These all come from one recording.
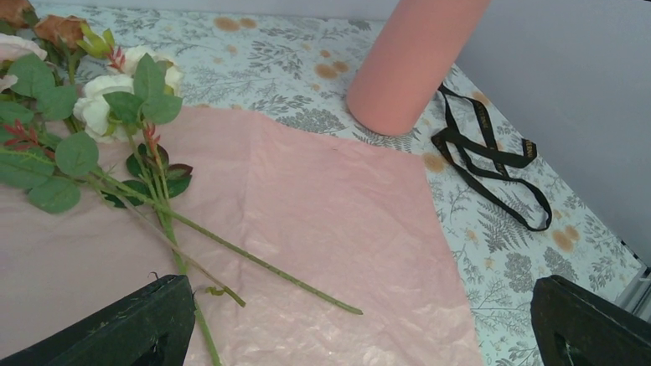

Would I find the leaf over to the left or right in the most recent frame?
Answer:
left
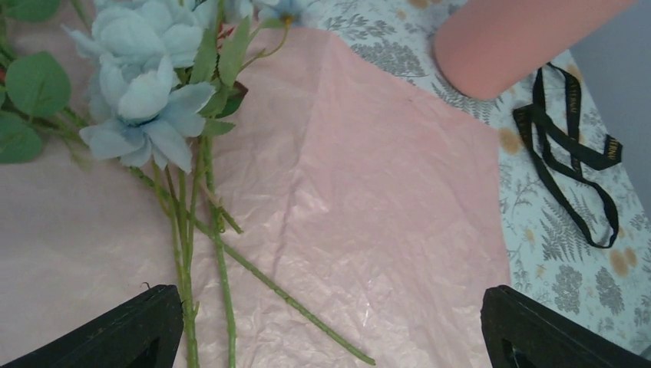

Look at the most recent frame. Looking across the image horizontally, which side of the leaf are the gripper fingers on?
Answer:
right
